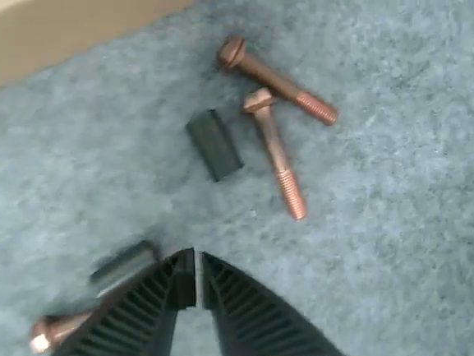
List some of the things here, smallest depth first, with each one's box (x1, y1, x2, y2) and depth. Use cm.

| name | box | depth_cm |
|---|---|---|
| copper bolt | [30, 311, 92, 354] | 18.6 |
| copper bolt | [218, 36, 338, 125] | 18.9 |
| copper bolt | [244, 88, 306, 220] | 19.3 |

